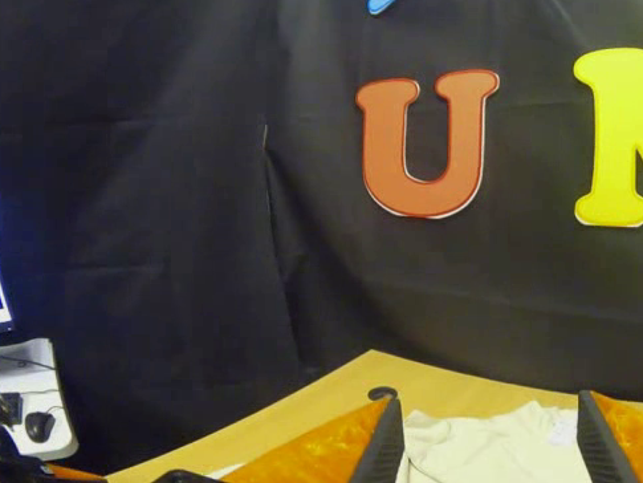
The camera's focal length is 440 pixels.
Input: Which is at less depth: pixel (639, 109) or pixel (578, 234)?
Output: pixel (639, 109)
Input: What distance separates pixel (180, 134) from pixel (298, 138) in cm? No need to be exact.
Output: 29cm
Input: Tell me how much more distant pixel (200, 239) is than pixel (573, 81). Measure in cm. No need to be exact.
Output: 45cm
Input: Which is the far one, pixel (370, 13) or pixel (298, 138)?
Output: pixel (298, 138)
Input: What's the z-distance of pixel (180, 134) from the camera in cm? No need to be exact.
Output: 93cm
